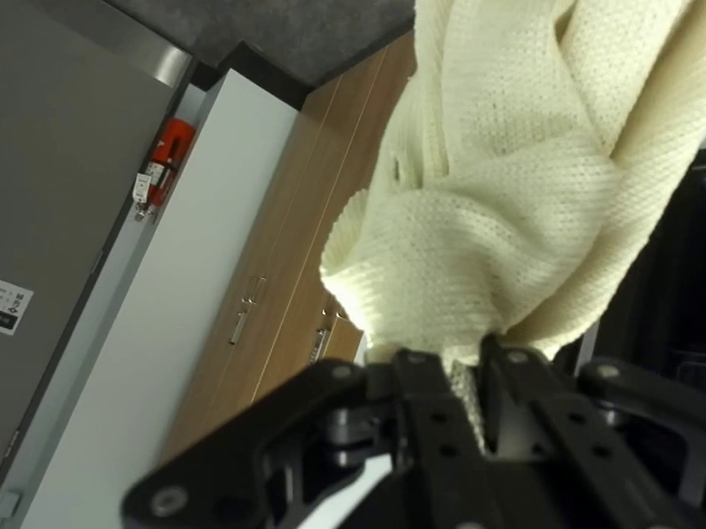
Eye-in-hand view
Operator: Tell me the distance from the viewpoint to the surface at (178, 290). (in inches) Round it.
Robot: 94 inches
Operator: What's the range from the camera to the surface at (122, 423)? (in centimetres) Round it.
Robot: 227 centimetres
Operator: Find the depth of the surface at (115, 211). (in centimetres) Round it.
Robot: 258 centimetres
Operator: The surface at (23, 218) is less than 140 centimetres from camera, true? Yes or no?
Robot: No
